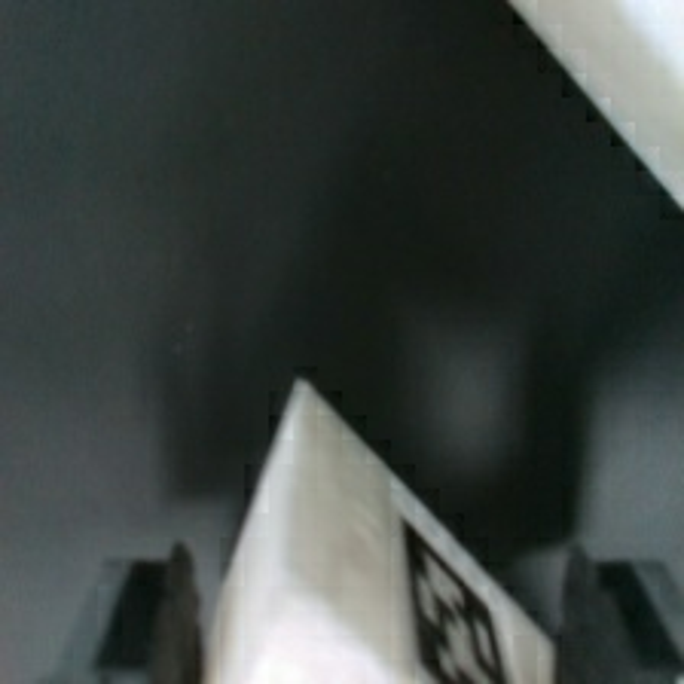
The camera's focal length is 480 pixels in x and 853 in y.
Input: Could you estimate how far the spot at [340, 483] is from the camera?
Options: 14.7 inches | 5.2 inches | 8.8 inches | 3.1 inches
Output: 3.1 inches
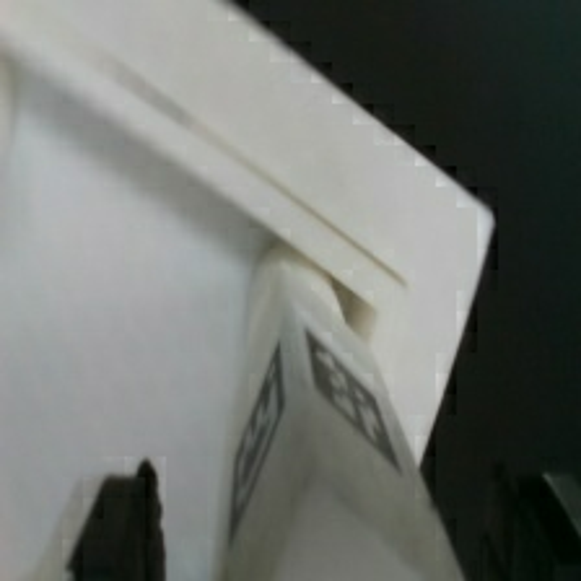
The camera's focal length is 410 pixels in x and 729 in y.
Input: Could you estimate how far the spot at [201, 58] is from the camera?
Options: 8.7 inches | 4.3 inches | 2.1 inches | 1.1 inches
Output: 4.3 inches
